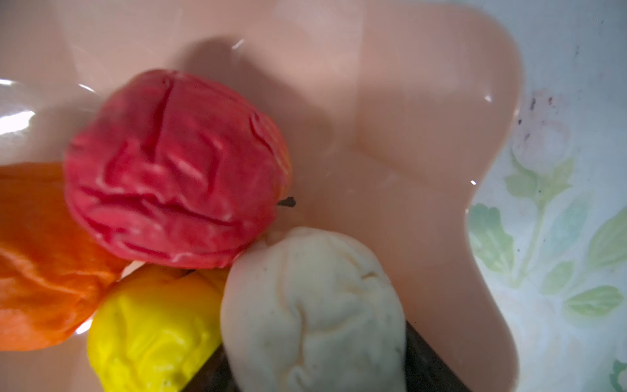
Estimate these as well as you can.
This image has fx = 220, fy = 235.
- depth at the surface at column 312, row 41: 3.2 inches
- estimated 3D distance, the surface at column 545, row 166 to the surface at column 156, row 367: 8.3 inches
- the surface at column 545, row 166 distance from viewpoint: 5.1 inches
- range to the surface at column 124, row 64: 3.3 inches
- the surface at column 481, row 223 or the surface at column 156, row 367 in front: the surface at column 156, row 367
